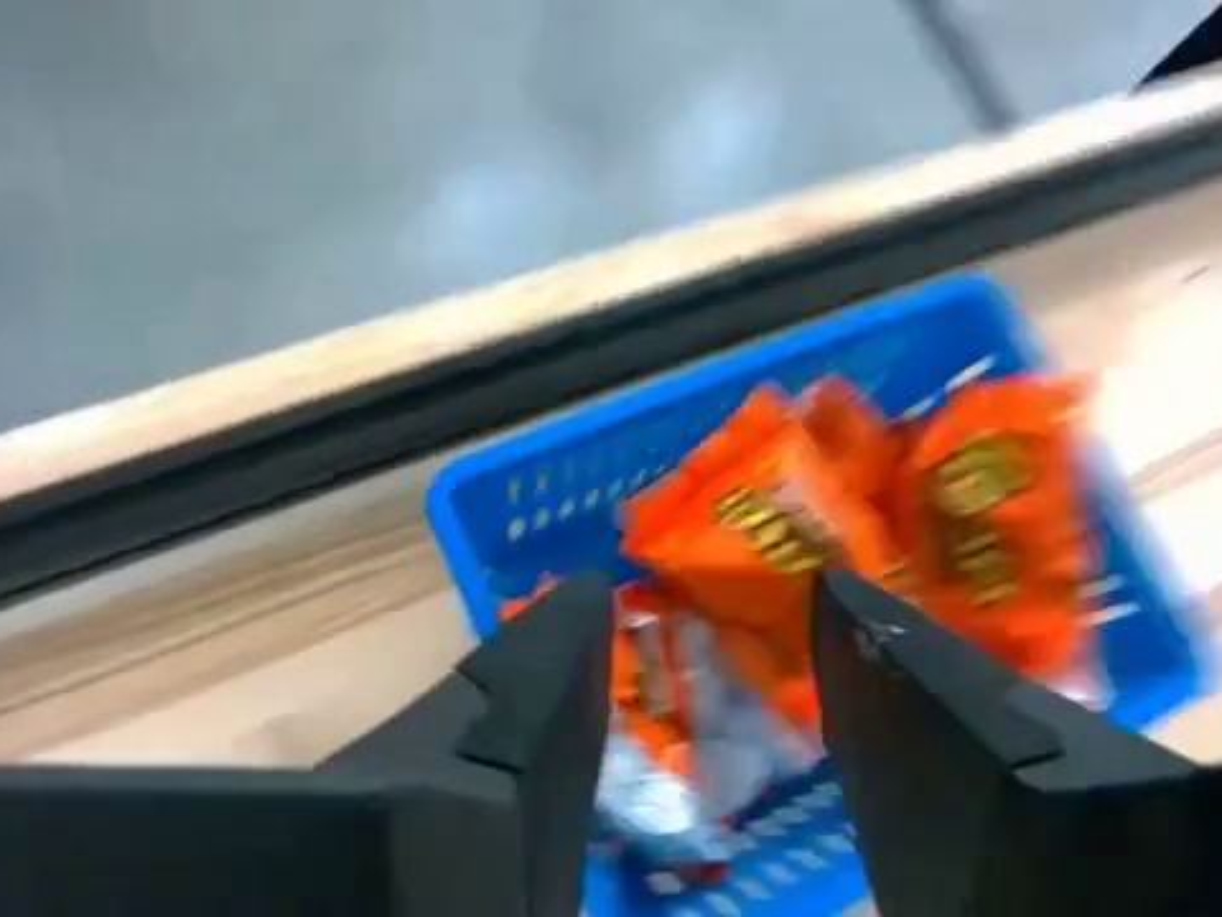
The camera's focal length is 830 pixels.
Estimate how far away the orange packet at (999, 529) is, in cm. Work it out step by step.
True span ≈ 4.2 cm
Opposite edges: (898, 537), (1086, 523)
Apparent span = √((1086 − 898)² + (537 − 523)²) = 189 px
Depth = focal length × true span ÷ apparent span = 830 × 4.2 ÷ 189 = 18.4 cm
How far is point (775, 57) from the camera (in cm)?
142.5
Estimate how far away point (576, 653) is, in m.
0.077
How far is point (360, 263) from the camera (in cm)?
118.2
